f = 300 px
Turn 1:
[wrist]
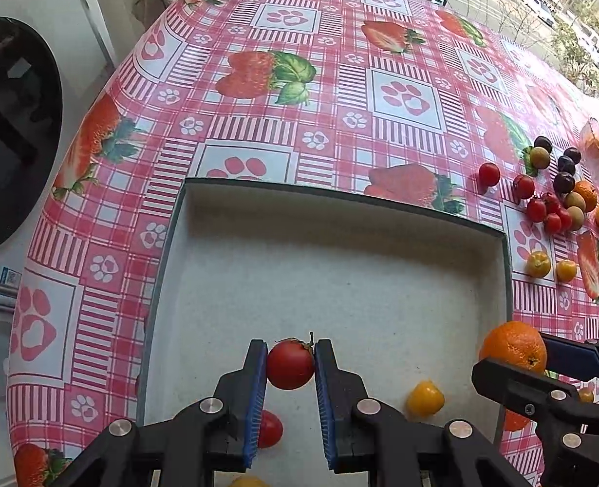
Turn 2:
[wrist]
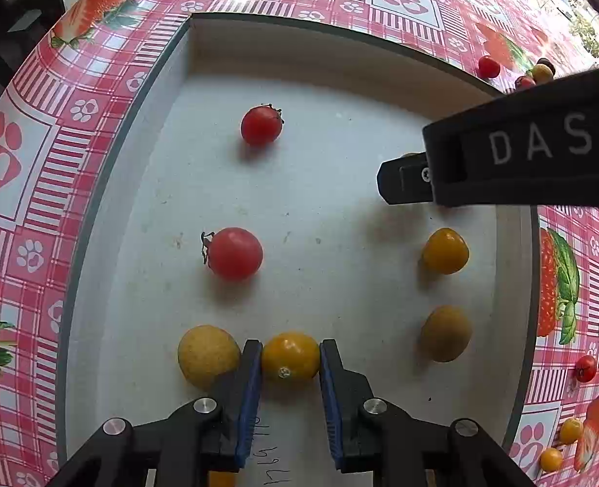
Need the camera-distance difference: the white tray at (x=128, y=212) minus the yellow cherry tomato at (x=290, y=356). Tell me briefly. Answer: By about 3.0 centimeters.
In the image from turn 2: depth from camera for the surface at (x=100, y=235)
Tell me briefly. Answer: About 11.2 centimeters from the camera.
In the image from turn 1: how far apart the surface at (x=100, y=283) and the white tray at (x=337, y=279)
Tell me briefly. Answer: About 15.2 centimeters apart.
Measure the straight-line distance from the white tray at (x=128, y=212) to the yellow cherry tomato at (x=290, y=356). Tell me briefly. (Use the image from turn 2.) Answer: roughly 10.5 centimeters
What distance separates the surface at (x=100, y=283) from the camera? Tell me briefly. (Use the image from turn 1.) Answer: 16.1 centimeters.
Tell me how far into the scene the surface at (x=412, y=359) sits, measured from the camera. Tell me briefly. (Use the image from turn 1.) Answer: About 16.9 centimeters from the camera.
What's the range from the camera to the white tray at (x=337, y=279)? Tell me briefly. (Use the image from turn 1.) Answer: 18.2 centimeters.
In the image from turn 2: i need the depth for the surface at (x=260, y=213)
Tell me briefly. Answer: Maybe 14.0 centimeters.
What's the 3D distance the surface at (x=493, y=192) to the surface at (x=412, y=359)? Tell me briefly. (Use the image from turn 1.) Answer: Roughly 16.5 centimeters in a straight line.
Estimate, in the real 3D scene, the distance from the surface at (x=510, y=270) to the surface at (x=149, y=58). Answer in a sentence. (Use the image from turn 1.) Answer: It comes to 32.4 centimeters.
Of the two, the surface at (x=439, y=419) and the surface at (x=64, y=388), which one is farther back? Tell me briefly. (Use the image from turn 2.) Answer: Farther: the surface at (x=439, y=419)
